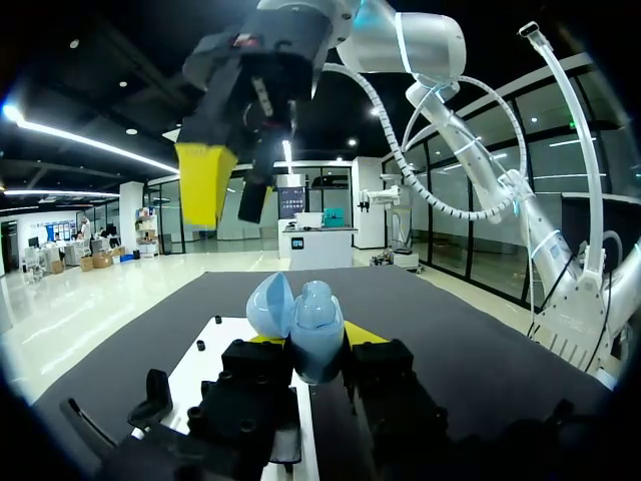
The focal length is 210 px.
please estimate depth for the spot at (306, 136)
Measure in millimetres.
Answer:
4010 millimetres
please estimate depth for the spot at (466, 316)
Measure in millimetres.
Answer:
298 millimetres
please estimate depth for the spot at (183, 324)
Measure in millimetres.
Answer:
291 millimetres
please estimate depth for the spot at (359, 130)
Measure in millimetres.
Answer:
3664 millimetres
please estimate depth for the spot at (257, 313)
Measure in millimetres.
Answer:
88 millimetres
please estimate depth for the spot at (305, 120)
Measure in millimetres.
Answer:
3369 millimetres
